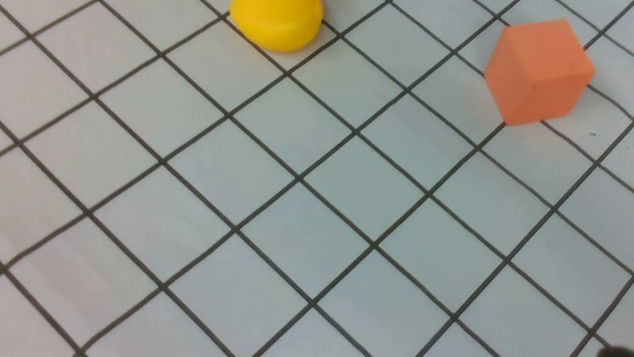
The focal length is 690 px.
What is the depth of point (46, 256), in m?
0.300
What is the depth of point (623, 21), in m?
0.429
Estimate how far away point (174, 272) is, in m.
0.304
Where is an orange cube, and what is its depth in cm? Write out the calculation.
Location: (540, 71)
Endpoints: (487, 81), (590, 61)
Size in pixels = √((590 - 487)² + (81 - 61)²) = 105 px
Actual size ≈ 5.4 cm
Depth = focal length · actual size / size in pixels = 690 · 5.4 / 105 = 35.5 cm
